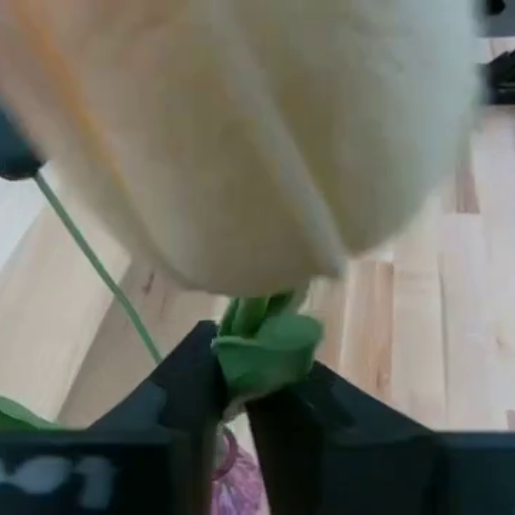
Query: teleop check: sideways distance from claw to the pink vase at (x=238, y=488)?
Result: Right: 2 centimeters.
Query: Which way, up or down in the wrist camera picture, should the jaws move so they point straight at the pink vase at (x=238, y=488)?
Result: Down.
Query: Is the gap between the fingertips and the yellow tulip at (x=251, y=123) smaller than 10 centimeters? Return a boolean.
Result: True
